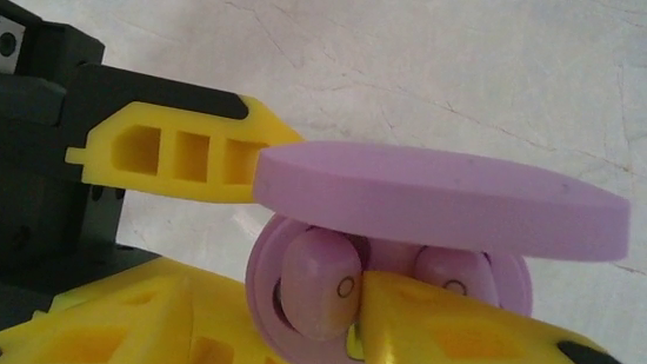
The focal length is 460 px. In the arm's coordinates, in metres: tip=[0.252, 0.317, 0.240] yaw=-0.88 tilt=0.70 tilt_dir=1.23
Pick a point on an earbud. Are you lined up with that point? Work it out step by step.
Earbud: at (315, 290)
Going straight down, the gripper lands at: (275, 295)
Offset right in the picture ≈ 0.010 m
Offset up in the picture ≈ 0.002 m
Picture right, in the arm's axes = (cos(yaw), sin(yaw)) = (cos(-0.88), sin(-0.88)) = (0.637, -0.771)
Picture up, in the arm's axes = (-sin(yaw), cos(yaw)) = (0.771, 0.637)
Move = offset right × picture right + offset up × picture up = 0.010 × (0.637, -0.771) + 0.002 × (0.771, 0.637) = (0.008, -0.006) m
New position = tip + move = (0.252, 0.317) + (0.008, -0.006) = (0.260, 0.311) m
Length of the move = √(0.008² + (-0.006)²) = 0.010 m
Lined up (within 0.02 m)? 0.010 < 0.02, so yes
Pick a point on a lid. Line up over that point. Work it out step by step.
Lid: at (437, 196)
Going straight down, the gripper lands at: (275, 295)
Offset right in the picture ≈ 0.034 m
Offset up in the picture ≈ 0.020 m
Picture right, in the arm's axes = (cos(yaw), sin(yaw)) = (cos(-0.88), sin(-0.88)) = (0.637, -0.771)
Picture up, in the arm's axes = (-sin(yaw), cos(yaw)) = (0.771, 0.637)
Move = offset right × picture right + offset up × picture up = 0.034 × (0.637, -0.771) + 0.020 × (0.771, 0.637) = (0.037, -0.013) m
New position = tip + move = (0.252, 0.317) + (0.037, -0.013) = (0.289, 0.304) m
Length of the move = √(0.037² + (-0.013)²) = 0.039 m
Lined up already (within 0.02 m)? 0.039 ≥ 0.02, so no
